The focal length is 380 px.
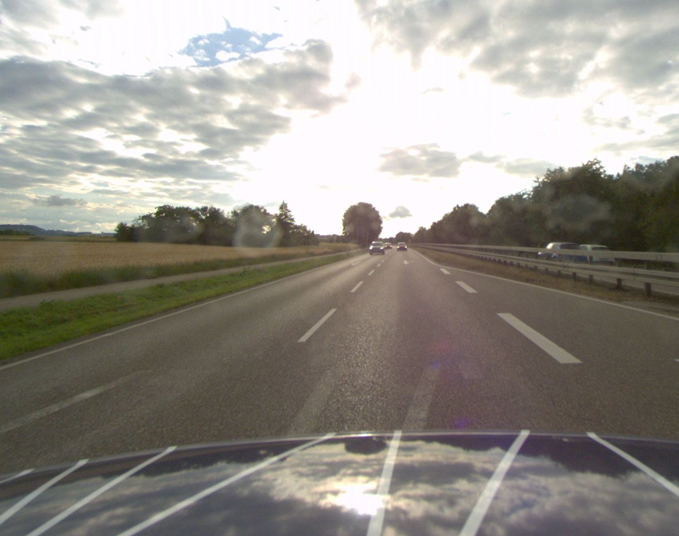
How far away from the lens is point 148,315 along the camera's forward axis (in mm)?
10192

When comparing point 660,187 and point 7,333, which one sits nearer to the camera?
point 7,333

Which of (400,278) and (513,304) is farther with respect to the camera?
(400,278)

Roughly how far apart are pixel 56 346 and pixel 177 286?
40.2ft

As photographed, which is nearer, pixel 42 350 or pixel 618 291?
pixel 42 350

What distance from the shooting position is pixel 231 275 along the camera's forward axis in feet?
83.5

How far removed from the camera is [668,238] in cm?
2321

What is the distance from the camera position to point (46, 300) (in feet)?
52.8

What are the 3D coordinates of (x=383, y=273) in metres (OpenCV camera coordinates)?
(2.43, 0.25, 19.25)

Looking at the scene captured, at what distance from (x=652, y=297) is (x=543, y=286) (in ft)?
11.3

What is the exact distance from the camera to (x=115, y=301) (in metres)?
15.5

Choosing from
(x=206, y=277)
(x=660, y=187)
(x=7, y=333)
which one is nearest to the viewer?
(x=7, y=333)

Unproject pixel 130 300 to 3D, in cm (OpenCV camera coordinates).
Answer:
(-771, 116, 1598)

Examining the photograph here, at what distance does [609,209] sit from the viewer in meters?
33.1

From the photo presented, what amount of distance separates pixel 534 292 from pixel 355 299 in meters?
5.37

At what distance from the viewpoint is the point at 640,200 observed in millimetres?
41034

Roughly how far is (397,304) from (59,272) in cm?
1694

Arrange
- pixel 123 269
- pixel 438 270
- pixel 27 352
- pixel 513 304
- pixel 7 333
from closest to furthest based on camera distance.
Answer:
pixel 27 352 < pixel 513 304 < pixel 7 333 < pixel 438 270 < pixel 123 269

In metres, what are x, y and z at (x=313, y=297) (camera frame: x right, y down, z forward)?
(-0.66, 0.89, 11.98)

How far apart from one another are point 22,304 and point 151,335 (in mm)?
10308

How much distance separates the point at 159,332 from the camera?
8201 mm

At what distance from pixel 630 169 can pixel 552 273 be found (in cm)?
4965

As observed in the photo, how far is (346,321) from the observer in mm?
8171
